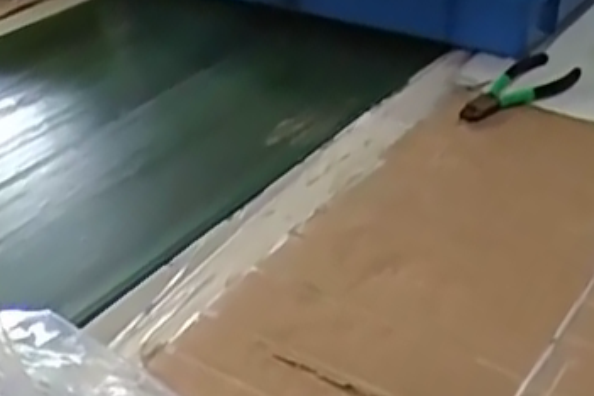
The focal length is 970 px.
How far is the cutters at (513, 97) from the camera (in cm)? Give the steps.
Edges: (459, 111), (581, 72)
Real size ≈ 11.3 cm
Size in the image = √((581 - 459)² + (111 - 72)²) = 128 px
Distance from the camera = focal length × real size / size in the image = 970 × 11.3 / 128 = 85.6 cm
